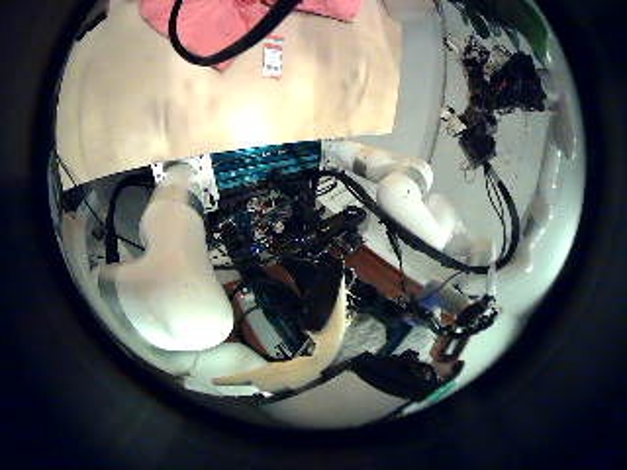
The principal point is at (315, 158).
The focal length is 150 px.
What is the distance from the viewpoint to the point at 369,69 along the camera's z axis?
44.6 cm

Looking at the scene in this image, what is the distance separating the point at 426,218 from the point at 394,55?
65.0cm

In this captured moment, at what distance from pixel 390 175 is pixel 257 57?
0.368 meters

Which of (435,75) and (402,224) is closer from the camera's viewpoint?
(402,224)

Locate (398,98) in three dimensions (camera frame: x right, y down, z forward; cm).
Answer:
(63.8, -46.0, 100.1)

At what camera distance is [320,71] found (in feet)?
1.118

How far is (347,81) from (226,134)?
1.171 ft

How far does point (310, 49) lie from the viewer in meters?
0.303

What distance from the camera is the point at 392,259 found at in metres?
1.151

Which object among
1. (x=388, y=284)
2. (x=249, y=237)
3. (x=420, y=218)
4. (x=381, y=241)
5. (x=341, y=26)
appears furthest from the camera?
(x=381, y=241)

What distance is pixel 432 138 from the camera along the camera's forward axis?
874mm

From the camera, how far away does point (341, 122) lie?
449 millimetres

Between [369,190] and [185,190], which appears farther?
[369,190]

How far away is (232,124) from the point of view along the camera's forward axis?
0.861ft

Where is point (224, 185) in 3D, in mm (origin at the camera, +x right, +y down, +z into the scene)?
(-230, 67, 334)

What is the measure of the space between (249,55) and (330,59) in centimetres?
20.8

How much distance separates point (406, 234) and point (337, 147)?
12.21 inches

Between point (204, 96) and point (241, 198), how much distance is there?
0.903 feet

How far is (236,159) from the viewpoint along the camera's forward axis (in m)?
0.336

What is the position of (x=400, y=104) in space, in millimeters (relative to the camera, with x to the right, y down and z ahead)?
(650, -413, 1001)

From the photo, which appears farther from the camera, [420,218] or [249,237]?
[249,237]

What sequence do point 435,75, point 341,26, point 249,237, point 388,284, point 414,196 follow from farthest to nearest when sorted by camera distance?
point 388,284, point 435,75, point 249,237, point 341,26, point 414,196

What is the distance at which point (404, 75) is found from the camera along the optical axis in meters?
0.912
